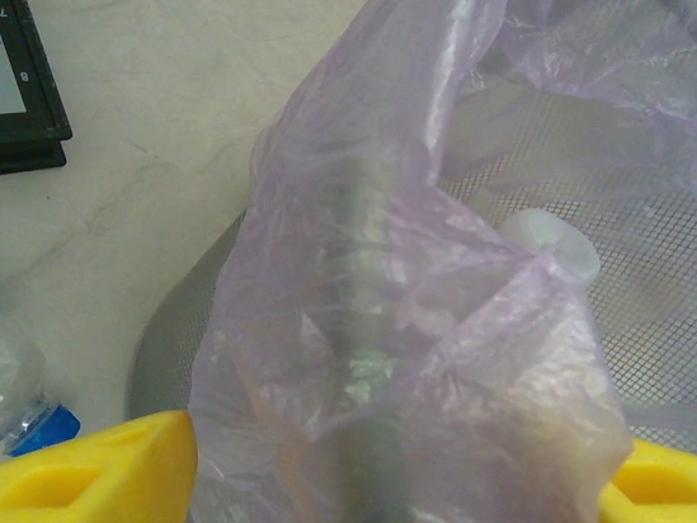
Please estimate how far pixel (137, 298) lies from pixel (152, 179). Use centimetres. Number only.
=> 8
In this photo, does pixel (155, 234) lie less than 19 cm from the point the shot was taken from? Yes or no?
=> No
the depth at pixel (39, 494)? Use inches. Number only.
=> 3
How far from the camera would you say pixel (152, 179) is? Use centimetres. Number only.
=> 34
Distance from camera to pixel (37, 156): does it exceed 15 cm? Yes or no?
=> Yes
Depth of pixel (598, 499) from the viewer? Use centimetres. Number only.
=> 6
